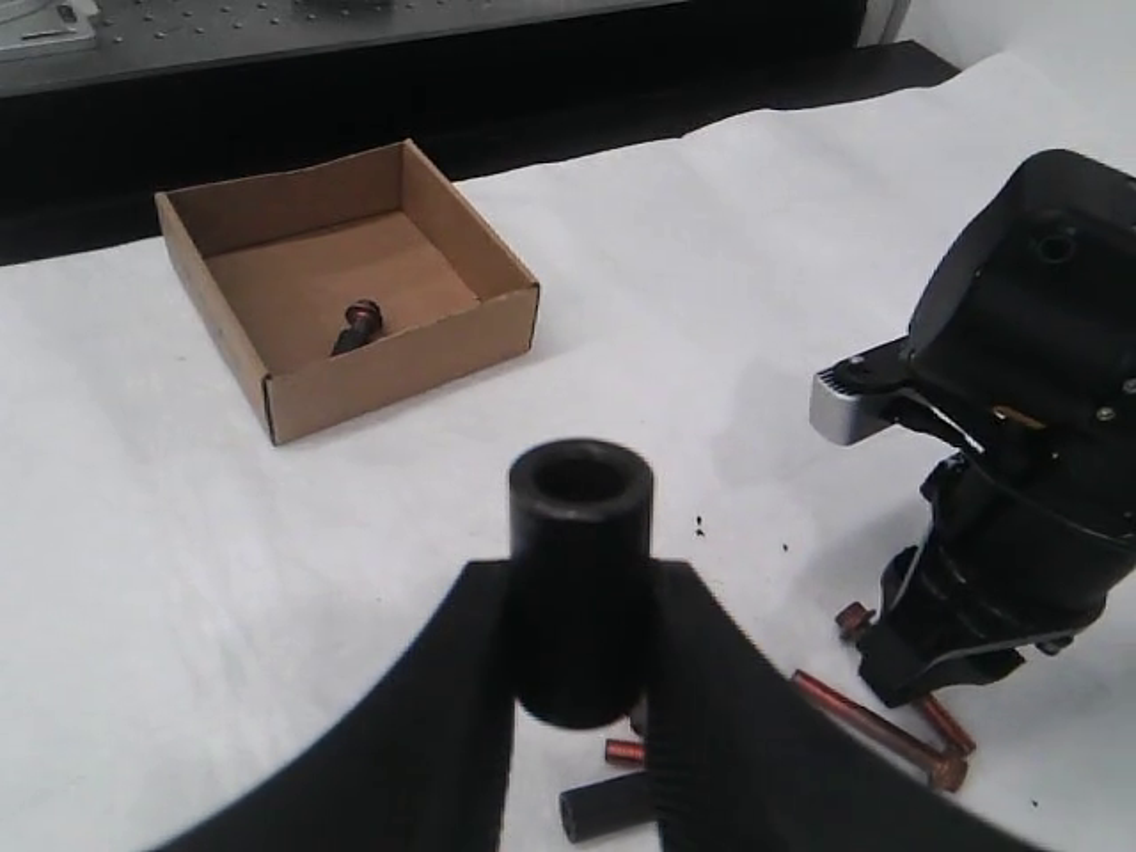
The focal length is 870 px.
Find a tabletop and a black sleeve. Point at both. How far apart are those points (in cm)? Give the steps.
Tabletop: pixel (213, 586), depth ≈ 37.2 cm
Black sleeve: pixel (583, 522), depth ≈ 9.6 cm
Offset in the image plane ≈ 16.6 cm
Depth offset = 37.2 − 9.6 = 27.6 cm
Straight-line distance = √(offset in the image plane² + depth offset²) = √(16.6² + 27.6²) = 32.2 cm
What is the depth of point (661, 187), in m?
0.619
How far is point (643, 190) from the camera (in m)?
0.614
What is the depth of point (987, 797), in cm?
35.3
